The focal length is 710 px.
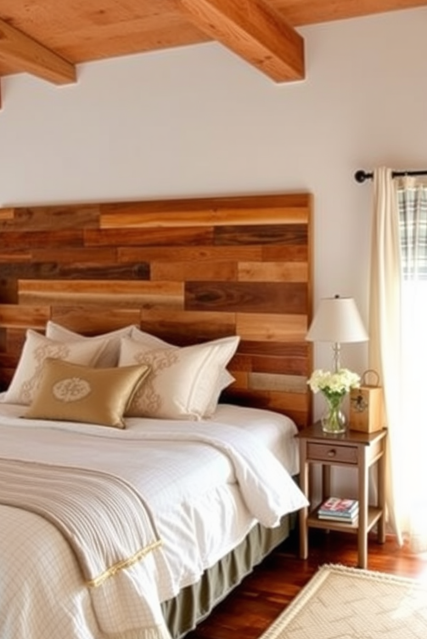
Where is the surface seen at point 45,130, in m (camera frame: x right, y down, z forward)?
(-1.10, -1.24, 4.61)

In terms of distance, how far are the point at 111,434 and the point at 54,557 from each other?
1127 millimetres

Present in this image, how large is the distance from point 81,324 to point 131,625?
8.37 feet

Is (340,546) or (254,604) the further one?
(340,546)

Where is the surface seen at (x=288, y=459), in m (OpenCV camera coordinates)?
(0.38, 0.71, 3.63)

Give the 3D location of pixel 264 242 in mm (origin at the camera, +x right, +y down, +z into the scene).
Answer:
(281, -422, 3857)

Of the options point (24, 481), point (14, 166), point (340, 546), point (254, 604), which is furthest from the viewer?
point (14, 166)

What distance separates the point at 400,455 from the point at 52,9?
2.94m

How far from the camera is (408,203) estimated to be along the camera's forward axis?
3.49 m

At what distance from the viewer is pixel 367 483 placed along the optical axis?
3.41 meters

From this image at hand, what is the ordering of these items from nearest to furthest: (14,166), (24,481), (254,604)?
(24,481) → (254,604) → (14,166)

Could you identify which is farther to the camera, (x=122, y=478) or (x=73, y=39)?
(x=73, y=39)

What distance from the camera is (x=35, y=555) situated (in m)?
2.04

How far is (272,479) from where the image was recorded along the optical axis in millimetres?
3187

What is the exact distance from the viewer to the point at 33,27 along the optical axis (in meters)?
3.94

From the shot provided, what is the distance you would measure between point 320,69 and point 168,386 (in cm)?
186

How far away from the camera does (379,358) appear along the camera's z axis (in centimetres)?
359

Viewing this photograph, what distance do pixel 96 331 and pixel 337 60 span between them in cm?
213

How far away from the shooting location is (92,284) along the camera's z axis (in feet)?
14.6

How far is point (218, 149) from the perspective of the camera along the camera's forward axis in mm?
4023

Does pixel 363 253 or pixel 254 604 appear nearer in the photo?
pixel 254 604

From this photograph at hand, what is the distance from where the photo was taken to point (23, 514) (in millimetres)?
2180

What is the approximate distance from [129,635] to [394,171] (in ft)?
8.09
